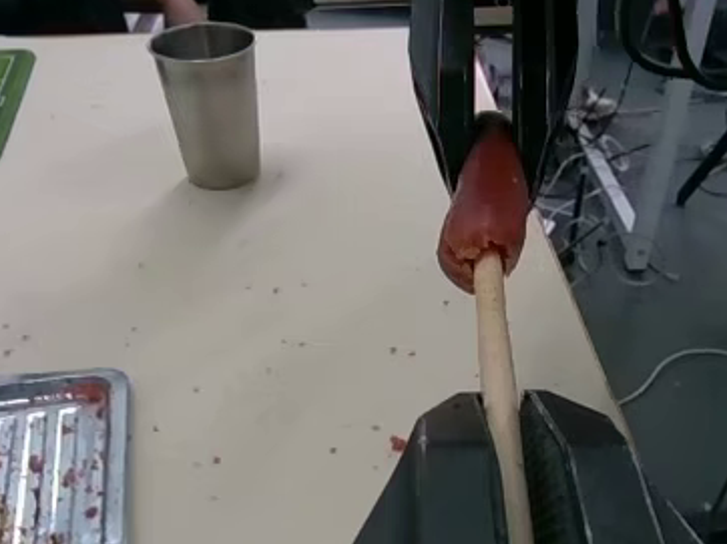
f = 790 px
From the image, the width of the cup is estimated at 2.2 inches.
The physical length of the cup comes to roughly 3.9 inches.
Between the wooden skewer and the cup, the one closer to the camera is the wooden skewer.
